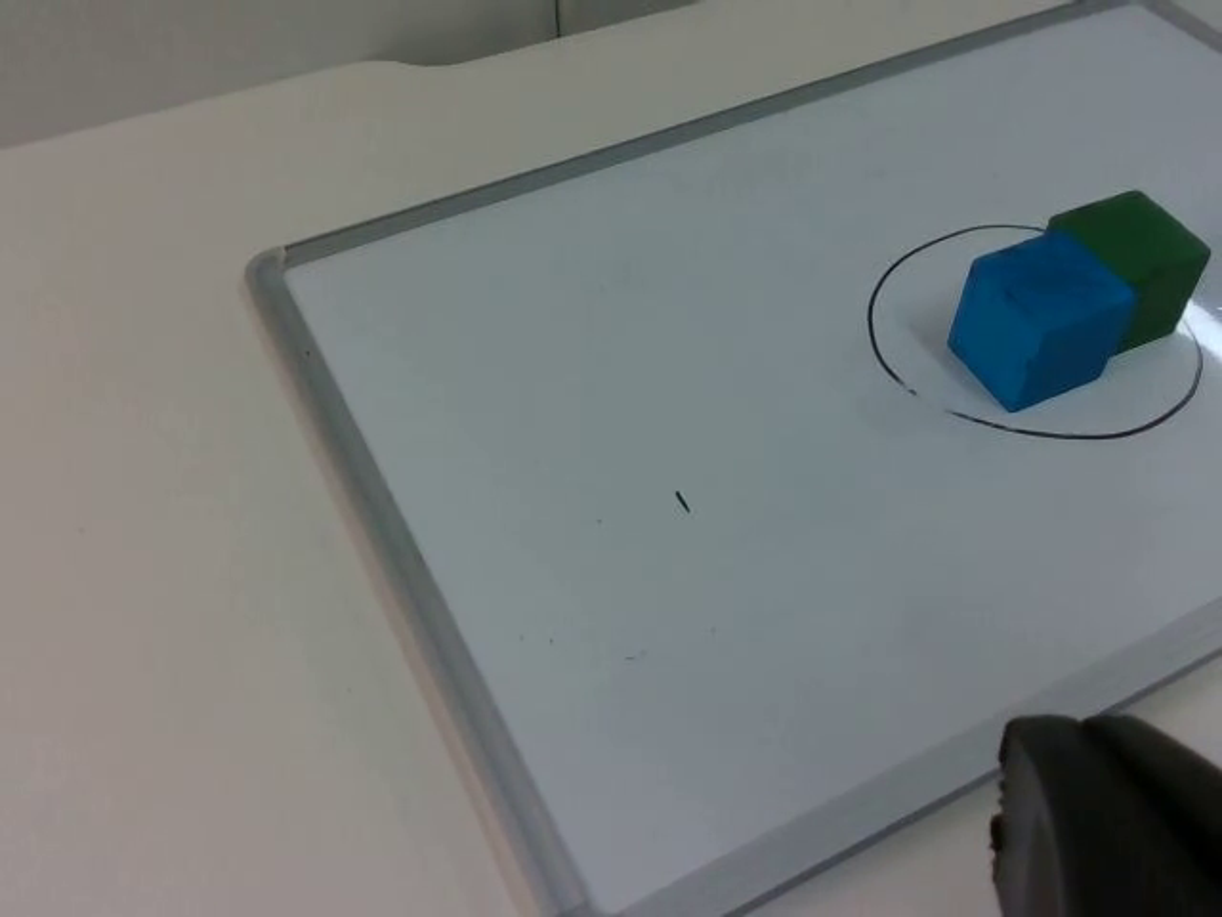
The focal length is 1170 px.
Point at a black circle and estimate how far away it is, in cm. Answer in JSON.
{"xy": [982, 421], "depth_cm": 51.3}
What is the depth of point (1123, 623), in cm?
44.5
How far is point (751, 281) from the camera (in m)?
0.577
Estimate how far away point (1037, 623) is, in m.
0.445
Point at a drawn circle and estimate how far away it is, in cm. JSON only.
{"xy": [1148, 383], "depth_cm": 52.5}
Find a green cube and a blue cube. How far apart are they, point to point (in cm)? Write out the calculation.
Green cube: at (1131, 234), depth ≈ 51.3 cm
Blue cube: at (1045, 310), depth ≈ 48.3 cm
Offset across the image ≈ 6.0 cm
Depth offset = 51.3 - 48.3 = 3.0 cm
Distance = √(offset across the image² + depth offset²) = √(6.0² + 3.0²) = 6.7 cm
